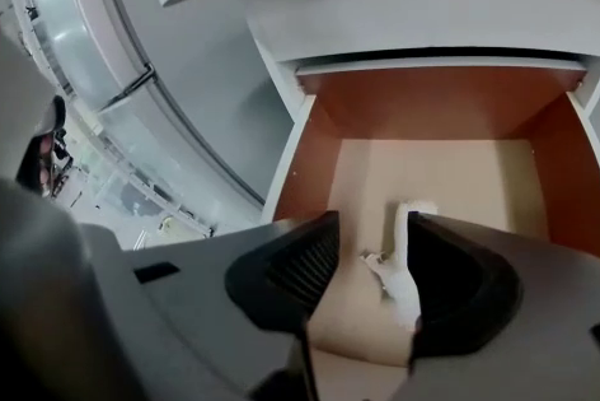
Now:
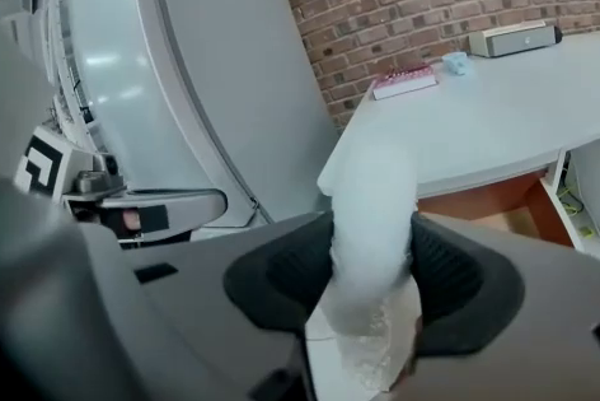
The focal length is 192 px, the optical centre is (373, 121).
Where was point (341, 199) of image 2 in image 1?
moved
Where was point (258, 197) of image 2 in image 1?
[155, 64]
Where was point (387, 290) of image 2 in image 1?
moved
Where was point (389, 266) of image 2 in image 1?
moved
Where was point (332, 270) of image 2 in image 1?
on the gripper
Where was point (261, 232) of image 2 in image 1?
on the gripper
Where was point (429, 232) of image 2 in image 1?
on the gripper
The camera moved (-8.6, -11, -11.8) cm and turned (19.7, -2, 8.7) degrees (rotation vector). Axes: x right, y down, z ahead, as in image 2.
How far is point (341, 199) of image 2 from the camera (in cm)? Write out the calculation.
In image 1: it moved, so can't triangulate
Depth by eye ≈ 9.5 cm
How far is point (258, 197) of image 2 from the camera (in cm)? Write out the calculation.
In image 1: (155, 64)
Lens distortion: too large to triangulate
Depth by eye ≈ 31.0 cm
